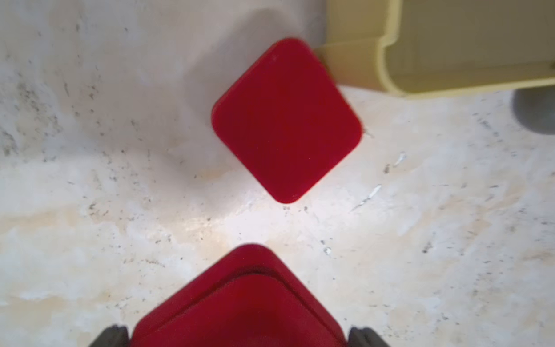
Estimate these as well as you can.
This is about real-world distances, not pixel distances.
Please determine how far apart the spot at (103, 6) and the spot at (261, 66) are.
0.075 meters

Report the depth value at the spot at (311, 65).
0.131 meters

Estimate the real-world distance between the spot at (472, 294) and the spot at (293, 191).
0.163 meters

